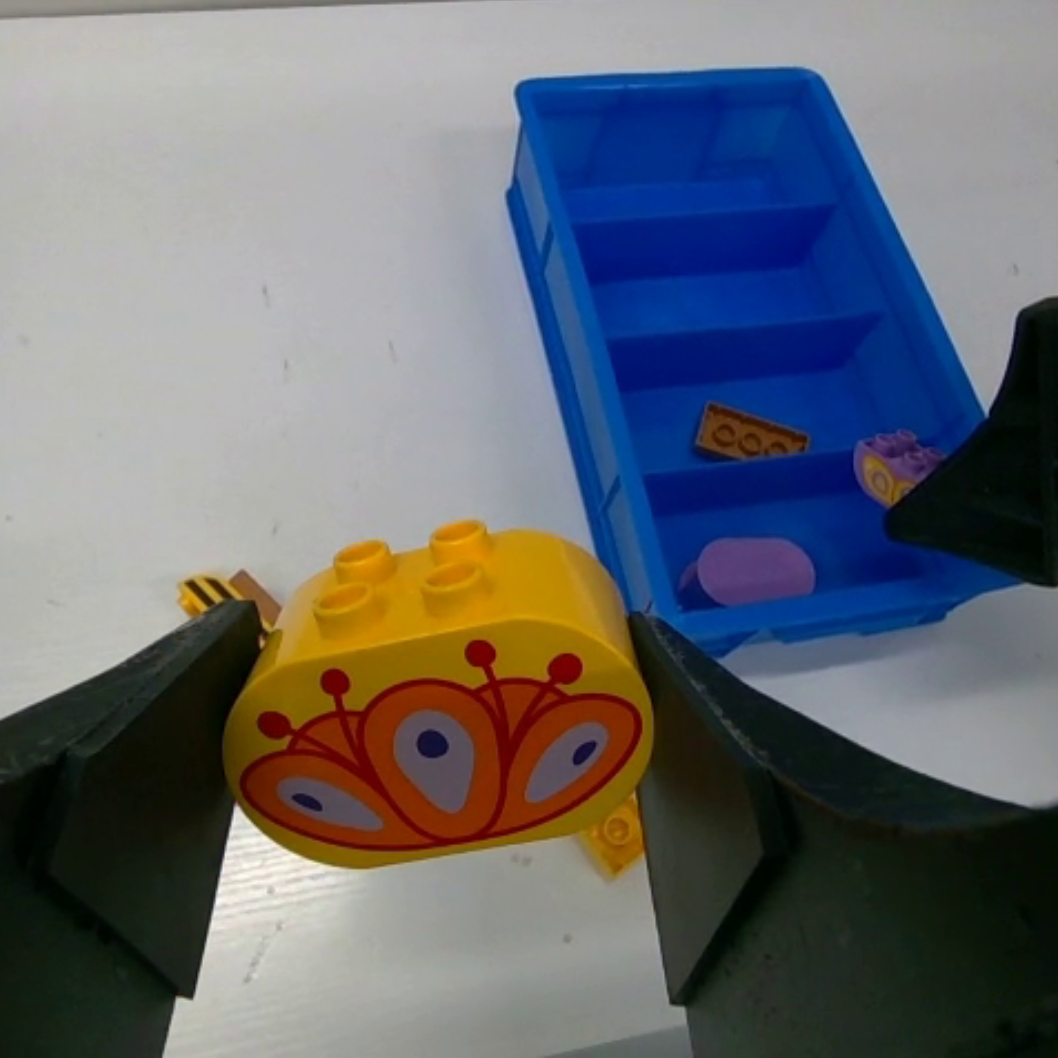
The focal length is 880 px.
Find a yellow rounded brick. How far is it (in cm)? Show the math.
Position in the image: (441, 701)
Edges: (228, 731), (632, 655)
Apparent size = sqrt((632 - 228)^2 + (731 - 655)^2) = 411 px
Physical size: about 5.8 cm
Distance from the camera = focal length * physical size / apparent size = 880 * 5.8 / 411 = 12.4 cm
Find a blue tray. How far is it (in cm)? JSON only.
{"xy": [712, 252], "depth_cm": 54.5}
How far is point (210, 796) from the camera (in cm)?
12.2
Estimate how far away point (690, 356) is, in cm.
49.8
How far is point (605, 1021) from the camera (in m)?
0.39
